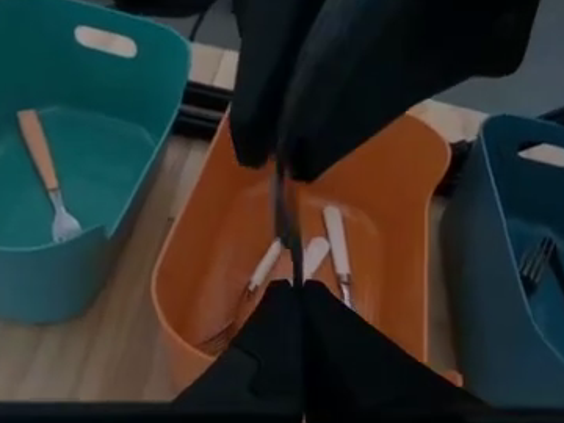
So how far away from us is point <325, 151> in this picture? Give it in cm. 9.3
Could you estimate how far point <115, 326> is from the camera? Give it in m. 0.383
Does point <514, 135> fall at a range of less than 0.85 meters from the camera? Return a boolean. true
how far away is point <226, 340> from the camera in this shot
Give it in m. 0.393
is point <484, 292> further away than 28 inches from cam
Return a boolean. false
